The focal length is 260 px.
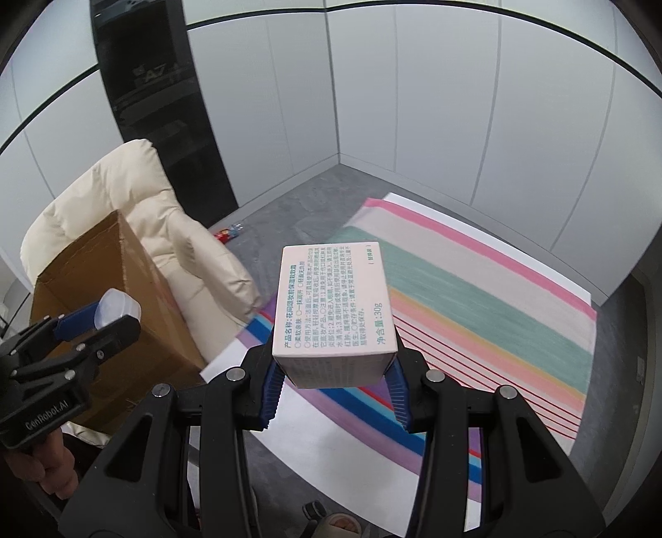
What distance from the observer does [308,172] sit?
4.818 feet

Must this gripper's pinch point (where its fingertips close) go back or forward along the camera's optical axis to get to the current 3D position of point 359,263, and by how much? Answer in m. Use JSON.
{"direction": "back", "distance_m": 0.030}

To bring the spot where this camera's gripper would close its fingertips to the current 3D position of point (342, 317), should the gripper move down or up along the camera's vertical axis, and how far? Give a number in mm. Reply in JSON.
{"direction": "up", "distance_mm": 17}

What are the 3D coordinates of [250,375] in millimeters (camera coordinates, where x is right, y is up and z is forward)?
(-27, -39, 77)

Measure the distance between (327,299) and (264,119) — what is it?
124.6 cm

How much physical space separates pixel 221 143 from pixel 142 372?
1033 mm

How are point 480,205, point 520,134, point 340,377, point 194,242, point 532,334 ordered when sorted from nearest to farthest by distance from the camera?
1. point 340,377
2. point 532,334
3. point 194,242
4. point 520,134
5. point 480,205

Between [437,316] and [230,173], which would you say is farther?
[230,173]

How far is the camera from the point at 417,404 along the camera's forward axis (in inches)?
2.57

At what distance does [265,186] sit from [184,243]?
3.044ft

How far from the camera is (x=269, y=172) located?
4.173 feet

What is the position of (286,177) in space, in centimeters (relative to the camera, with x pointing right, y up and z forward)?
(-25.5, 46.7, 137.1)

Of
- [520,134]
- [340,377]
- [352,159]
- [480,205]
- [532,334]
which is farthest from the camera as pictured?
[352,159]

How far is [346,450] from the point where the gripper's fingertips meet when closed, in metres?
0.229

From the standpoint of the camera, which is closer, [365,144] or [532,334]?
[532,334]

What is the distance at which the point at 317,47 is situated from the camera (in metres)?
0.994

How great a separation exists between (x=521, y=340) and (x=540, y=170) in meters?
0.832

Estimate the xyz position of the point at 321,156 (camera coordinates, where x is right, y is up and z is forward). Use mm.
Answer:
(-62, 638, 1474)

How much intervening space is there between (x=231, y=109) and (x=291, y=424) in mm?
1156

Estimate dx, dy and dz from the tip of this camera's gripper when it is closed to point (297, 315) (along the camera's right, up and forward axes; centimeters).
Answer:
(-1.3, 1.7, -4.2)

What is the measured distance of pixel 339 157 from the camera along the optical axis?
5.192ft

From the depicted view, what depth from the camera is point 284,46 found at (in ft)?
2.893

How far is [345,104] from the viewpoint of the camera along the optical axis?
1.262 metres

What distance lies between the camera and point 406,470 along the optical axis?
0.220m

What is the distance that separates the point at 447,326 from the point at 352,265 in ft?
1.021

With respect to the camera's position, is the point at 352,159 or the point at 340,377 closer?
the point at 340,377

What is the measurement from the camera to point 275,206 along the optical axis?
4.430ft
